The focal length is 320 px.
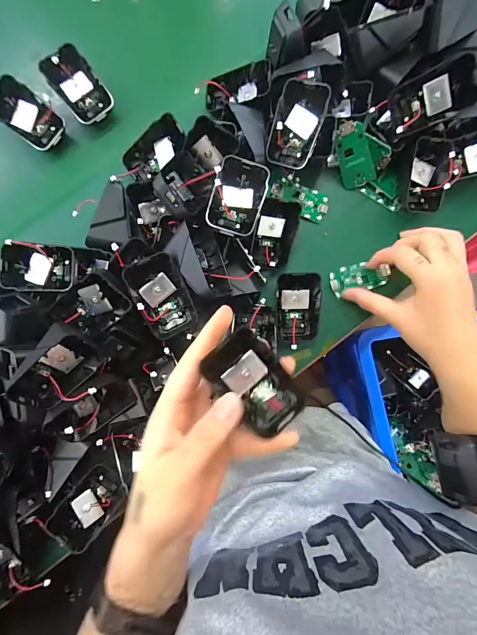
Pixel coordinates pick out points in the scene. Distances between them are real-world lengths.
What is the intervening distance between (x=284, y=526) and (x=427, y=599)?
13.0 cm

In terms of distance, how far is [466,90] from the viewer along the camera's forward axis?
0.285 m

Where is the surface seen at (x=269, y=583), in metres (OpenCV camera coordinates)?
(0.022, 0.188, 0.223)

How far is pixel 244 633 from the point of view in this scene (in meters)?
0.190

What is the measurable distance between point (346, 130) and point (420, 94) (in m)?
0.074

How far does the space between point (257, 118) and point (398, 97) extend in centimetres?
13.7

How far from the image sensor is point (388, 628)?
183 millimetres

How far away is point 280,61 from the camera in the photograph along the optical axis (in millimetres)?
311

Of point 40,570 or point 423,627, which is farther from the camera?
point 40,570

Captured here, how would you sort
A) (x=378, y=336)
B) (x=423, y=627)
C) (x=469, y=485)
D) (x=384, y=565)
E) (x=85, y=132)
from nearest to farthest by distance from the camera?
1. (x=423, y=627)
2. (x=384, y=565)
3. (x=469, y=485)
4. (x=85, y=132)
5. (x=378, y=336)

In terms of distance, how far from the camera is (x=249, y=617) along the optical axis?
197 millimetres

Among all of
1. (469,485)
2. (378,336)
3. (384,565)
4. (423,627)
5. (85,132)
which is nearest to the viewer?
(423,627)

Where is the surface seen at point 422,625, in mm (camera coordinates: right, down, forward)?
(105, 175, 180)

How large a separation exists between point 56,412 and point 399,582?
274 millimetres

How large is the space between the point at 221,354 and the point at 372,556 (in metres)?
0.185

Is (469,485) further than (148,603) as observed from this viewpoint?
Yes

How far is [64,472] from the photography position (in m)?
0.288

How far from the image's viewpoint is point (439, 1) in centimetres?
28.4

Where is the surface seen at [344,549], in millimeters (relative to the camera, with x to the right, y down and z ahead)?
(81, 177, 242)

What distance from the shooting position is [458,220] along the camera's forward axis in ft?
1.158

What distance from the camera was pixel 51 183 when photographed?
0.362 m

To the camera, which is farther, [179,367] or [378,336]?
[378,336]

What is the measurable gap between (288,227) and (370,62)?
183mm
